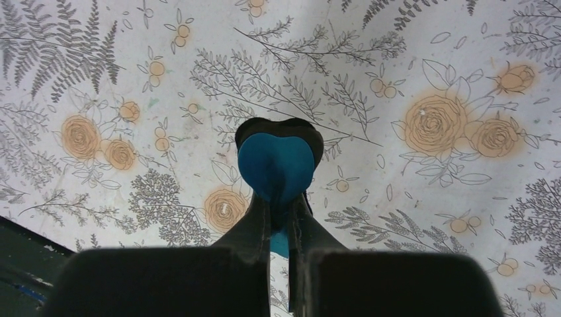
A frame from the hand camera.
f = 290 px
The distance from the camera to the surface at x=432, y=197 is 0.209 metres.
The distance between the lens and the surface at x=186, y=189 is 0.244 metres.
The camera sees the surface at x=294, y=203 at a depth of 0.118 metres.
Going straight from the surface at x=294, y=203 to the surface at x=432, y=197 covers 0.139 metres.
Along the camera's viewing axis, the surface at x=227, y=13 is 0.210 metres out.
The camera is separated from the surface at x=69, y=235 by 0.275 metres.
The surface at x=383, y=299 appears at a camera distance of 0.031 metres.
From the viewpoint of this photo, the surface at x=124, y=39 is 0.228 metres away.
